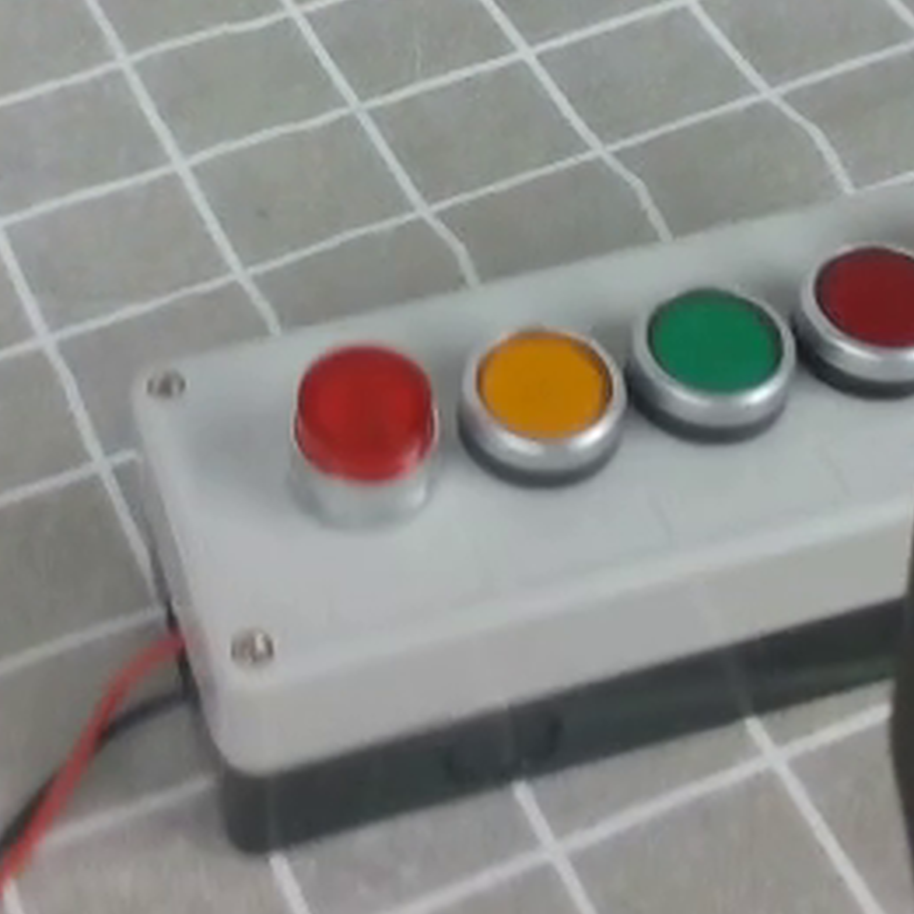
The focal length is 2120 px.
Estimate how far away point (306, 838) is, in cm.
40.0
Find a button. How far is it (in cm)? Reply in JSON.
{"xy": [716, 355], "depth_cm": 38.1}
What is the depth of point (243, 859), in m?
0.40
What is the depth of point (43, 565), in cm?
44.6
